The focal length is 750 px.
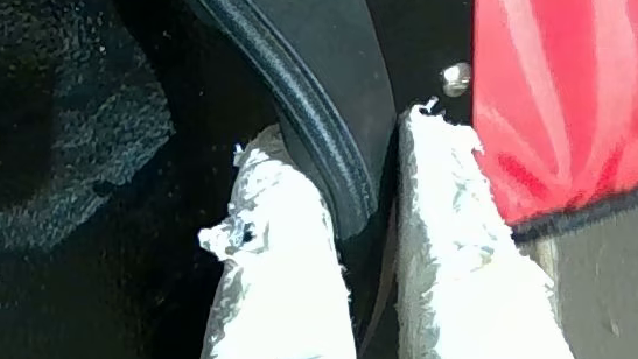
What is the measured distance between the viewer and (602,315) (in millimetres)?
431

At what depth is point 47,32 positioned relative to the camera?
13.5 centimetres

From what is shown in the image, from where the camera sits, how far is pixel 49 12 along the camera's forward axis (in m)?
0.133

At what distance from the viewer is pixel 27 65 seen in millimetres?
136

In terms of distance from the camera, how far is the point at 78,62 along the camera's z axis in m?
0.140

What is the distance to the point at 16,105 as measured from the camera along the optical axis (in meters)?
0.136

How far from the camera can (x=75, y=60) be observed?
0.139 meters

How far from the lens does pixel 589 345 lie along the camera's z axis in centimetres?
44.5
